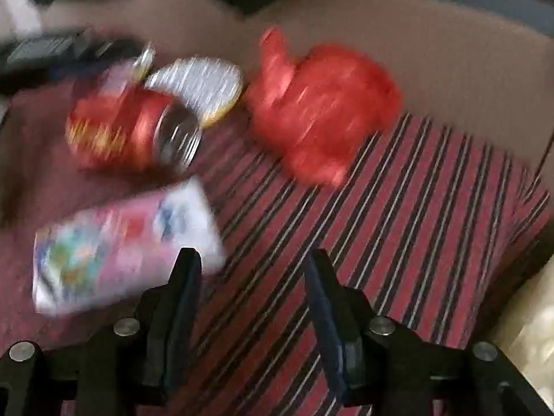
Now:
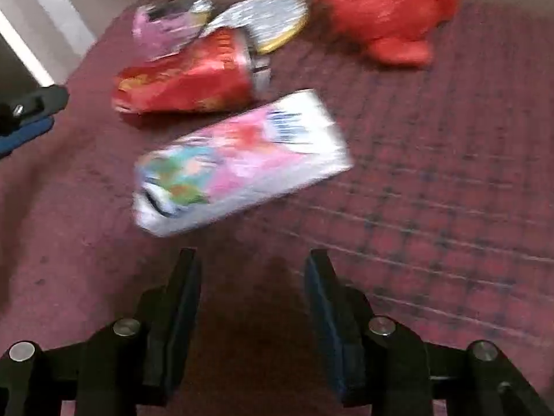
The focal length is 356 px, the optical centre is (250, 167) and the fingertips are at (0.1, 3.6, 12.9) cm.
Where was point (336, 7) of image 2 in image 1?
[258, 109]
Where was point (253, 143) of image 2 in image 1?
[140, 237]
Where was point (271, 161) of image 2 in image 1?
[154, 263]
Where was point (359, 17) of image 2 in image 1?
[277, 126]
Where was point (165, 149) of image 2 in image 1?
[62, 227]
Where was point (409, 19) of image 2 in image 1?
[330, 136]
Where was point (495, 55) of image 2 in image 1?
[417, 183]
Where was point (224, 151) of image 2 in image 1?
[112, 242]
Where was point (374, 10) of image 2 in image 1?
[295, 121]
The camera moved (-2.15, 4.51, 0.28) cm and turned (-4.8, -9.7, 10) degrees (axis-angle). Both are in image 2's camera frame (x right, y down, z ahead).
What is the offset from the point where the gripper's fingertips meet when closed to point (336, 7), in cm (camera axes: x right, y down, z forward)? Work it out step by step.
Same point in image 1: (258, 109)
Lens distortion: too large to triangulate
Estimated depth ≈ 21.1 cm
Right of the camera ≈ 5.6 cm
Down from the camera ≈ -10.4 cm
Offset = (right, down, depth) − fingertips = (5.6, -10.4, 21.1) − (0.1, 3.6, 12.9) = (5.5, -14.0, 8.2) cm
Would the fingertips close on that exact spot? no
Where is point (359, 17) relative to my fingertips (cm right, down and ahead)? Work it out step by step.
Same point in image 1: (277, 126)
Lens distortion: too large to triangulate
Estimated depth ≈ 20.2 cm
Right of the camera ≈ 6.8 cm
Down from the camera ≈ -9.4 cm
Offset = (right, down, depth) − fingertips = (6.8, -9.4, 20.2) − (0.1, 3.6, 12.9) = (6.7, -13.0, 7.3) cm
Would the fingertips close on that exact spot? no
